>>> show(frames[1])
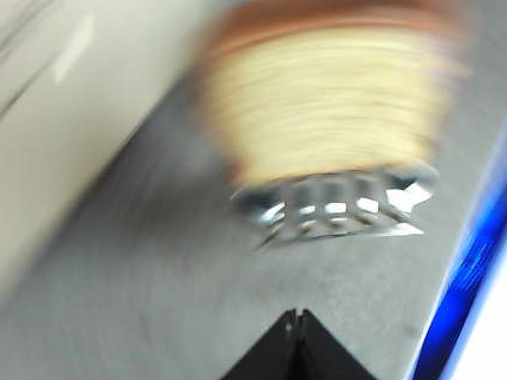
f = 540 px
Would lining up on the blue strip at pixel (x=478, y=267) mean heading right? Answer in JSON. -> {"estimate": true}
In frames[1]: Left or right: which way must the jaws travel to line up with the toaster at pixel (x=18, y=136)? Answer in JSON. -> {"estimate": "left"}
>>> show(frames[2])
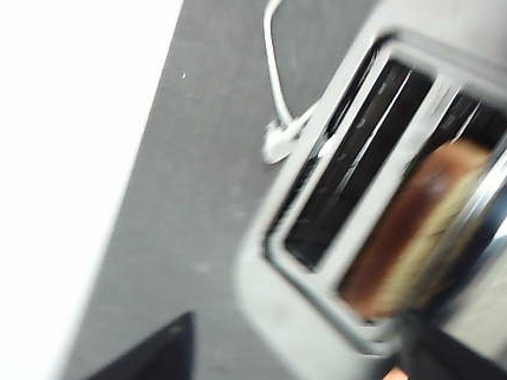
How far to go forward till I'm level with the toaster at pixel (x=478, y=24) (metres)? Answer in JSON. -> {"estimate_m": 0.201}
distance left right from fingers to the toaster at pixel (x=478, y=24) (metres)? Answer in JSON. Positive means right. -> {"right_m": 0.099}
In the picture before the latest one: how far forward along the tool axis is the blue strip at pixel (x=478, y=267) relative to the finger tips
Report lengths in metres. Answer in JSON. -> {"estimate_m": 0.175}
